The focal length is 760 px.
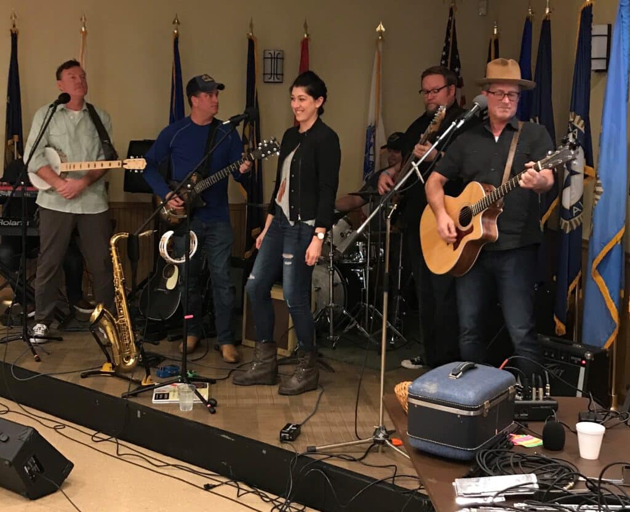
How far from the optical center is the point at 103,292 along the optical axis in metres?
4.93

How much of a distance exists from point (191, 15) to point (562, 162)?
14.9ft

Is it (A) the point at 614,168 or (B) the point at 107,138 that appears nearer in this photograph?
(A) the point at 614,168

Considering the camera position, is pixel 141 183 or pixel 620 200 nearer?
pixel 620 200

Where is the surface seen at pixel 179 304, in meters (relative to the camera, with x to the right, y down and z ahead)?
(-0.91, 0.32, 5.11)

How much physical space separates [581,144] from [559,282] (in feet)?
2.48

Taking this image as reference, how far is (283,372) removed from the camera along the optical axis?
14.5ft

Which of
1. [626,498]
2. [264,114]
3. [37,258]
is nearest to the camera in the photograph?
[626,498]

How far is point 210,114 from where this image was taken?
175 inches

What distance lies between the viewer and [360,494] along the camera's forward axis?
2.96 m

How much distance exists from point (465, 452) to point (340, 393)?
2106 mm

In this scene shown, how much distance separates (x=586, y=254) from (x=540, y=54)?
1.26 m

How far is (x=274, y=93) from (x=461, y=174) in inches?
142

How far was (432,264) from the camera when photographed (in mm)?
3605

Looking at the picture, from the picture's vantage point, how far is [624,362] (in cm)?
392

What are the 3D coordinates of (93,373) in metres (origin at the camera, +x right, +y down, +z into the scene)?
(-1.22, 0.65, 4.20)

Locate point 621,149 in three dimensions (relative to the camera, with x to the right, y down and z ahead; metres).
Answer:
(1.49, -0.51, 3.68)

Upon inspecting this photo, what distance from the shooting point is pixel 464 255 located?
3.33m

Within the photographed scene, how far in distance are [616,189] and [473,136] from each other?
2.76 feet

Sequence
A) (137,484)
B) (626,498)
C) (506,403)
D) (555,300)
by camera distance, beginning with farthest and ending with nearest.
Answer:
1. (555,300)
2. (137,484)
3. (506,403)
4. (626,498)

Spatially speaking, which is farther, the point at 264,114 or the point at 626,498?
the point at 264,114

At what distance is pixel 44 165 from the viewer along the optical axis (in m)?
4.79

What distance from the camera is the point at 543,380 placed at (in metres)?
3.47
